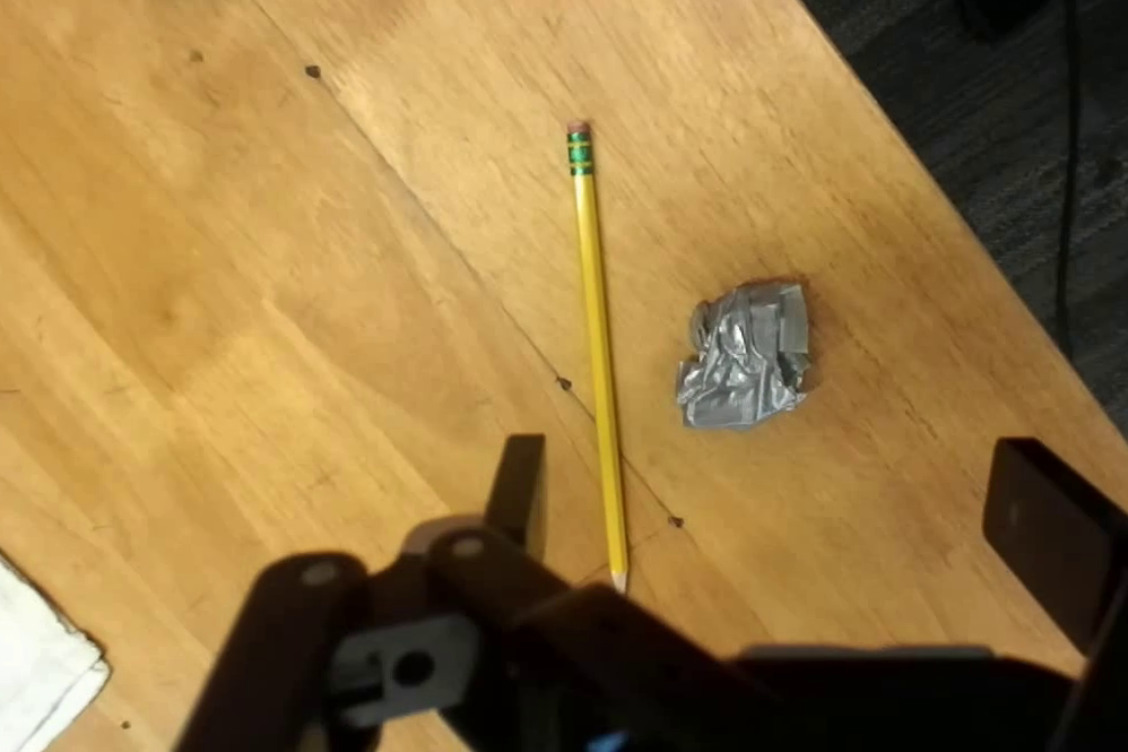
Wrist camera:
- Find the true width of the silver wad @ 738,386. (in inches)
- About 1.4in, judging by the image.
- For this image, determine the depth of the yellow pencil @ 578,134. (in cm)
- Looks like 28.0cm.
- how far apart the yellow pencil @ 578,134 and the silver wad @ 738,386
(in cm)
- ~10.1cm
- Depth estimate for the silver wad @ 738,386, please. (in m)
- It's about 0.278m away.
